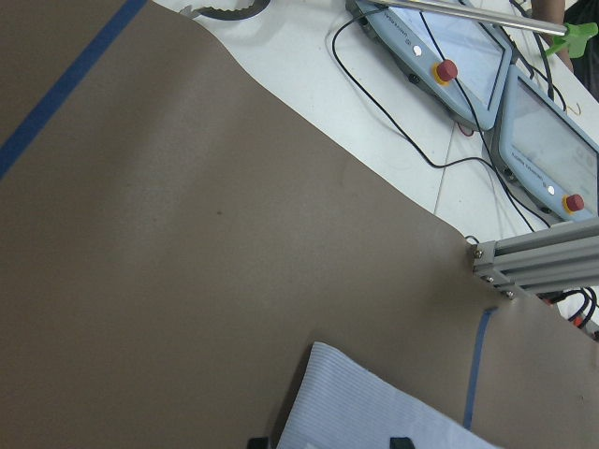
**If you measured straight from the aluminium post seen at (537, 262) to the spot at pixel (28, 178) with a ruler, what would you get? (Unit: millimetres) Leave out the unit.**
388

**Which one's further back, the spot at pixel (536, 416) or the aluminium post seen at (537, 262)?**
spot at pixel (536, 416)

**what is distance of the spot at pixel (266, 58) to the camera
(Unit: millimetres) Leave out the unit.**
497

**How far from the spot at pixel (513, 260) is the spot at pixel (536, 416)? (Unit: millimetres) Leave out the unit.**
172

**How much is the distance from the spot at pixel (266, 58) to the spot at pixel (121, 282)? (Unit: millimetres) Leave out the unit.**
337

**What is the distance between the camera and the spot at pixel (86, 91)? (Unit: millimetres) Leave out the unit.**
271

